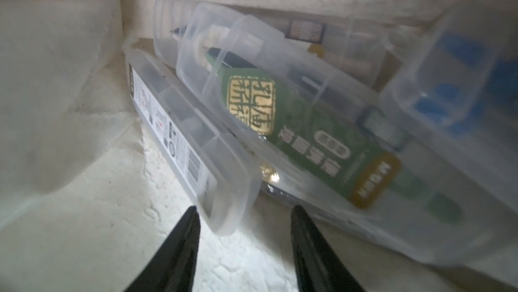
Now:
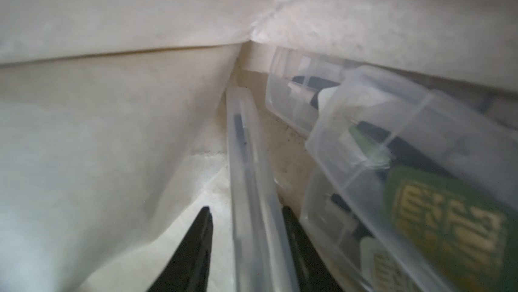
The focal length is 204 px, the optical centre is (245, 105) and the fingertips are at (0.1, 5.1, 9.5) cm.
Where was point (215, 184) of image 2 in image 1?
[121, 141]
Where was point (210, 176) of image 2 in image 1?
[114, 134]
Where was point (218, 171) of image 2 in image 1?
[122, 128]
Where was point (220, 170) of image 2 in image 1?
[124, 127]
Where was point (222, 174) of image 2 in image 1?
[129, 132]
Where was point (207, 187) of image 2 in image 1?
[112, 144]
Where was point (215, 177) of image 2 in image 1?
[120, 135]
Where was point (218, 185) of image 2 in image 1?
[125, 141]
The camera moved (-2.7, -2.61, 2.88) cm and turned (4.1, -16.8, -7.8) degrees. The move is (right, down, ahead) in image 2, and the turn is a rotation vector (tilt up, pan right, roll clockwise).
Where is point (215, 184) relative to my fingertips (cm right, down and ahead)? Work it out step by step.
Match in image 1: (121, 141)
Lens distortion: small
Corrected for the turn = (121, 141) rotated by (-4.1, 16.8, 7.8) degrees = (187, 139)
Parallax in y = 139 - 184 = -45 px
Pixels from centre = 139 - 105 = 34 px
Depth = (focal length · move down - pixels from centre · move ahead) / parallax = (204 · (-2.61) - 34 · 2.88) / (-45) = (-532.44 - 97.92) / (-45) = -630.36 / (-45) = 14.0 cm
Right of the camera ≈ -2.1 cm
Down from the camera ≈ 5.0 cm
Offset = (right, down, depth) - fingertips = (-2.1, 5.0, 14.0) - (0.1, 5.1, 9.5) = (-2.2, -0.1, 4.5) cm
Would closing now pinch that exact spot? no
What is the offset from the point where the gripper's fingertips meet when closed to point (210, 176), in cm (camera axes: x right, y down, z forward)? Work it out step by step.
Match in image 1: (114, 134)
Lens distortion: small
Corrected for the turn = (114, 134) rotated by (-4.1, 16.8, 7.8) degrees = (183, 132)
Parallax in y = 132 - 176 = -44 px
Pixels from centre = 132 - 105 = 27 px
Depth = (focal length · move down - pixels from centre · move ahead) / parallax = (204 · (-2.61) - 27 · 2.88) / (-44) = (-532.44 - 77.76) / (-44) = -610.2 / (-44) = 13.9 cm
Right of the camera ≈ -2.4 cm
Down from the camera ≈ 4.5 cm
Offset = (right, down, depth) - fingertips = (-2.4, 4.5, 13.9) - (0.1, 5.1, 9.5) = (-2.5, -0.6, 4.4) cm
Would closing now pinch that exact spot? no
